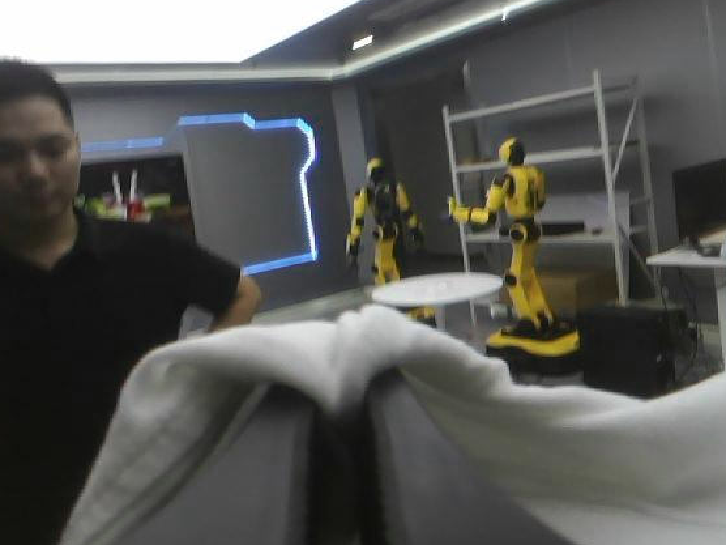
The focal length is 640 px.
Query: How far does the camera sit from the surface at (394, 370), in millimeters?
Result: Close to 107 millimeters.
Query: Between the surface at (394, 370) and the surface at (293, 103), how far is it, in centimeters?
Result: Best guess: 551.8 centimeters.
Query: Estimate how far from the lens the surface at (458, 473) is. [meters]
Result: Approximately 0.079 meters.
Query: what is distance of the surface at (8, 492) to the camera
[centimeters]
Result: Looks like 99.8 centimeters.
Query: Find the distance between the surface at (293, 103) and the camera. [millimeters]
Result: 5396 millimeters, roughly.
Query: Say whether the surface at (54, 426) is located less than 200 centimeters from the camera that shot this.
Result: Yep
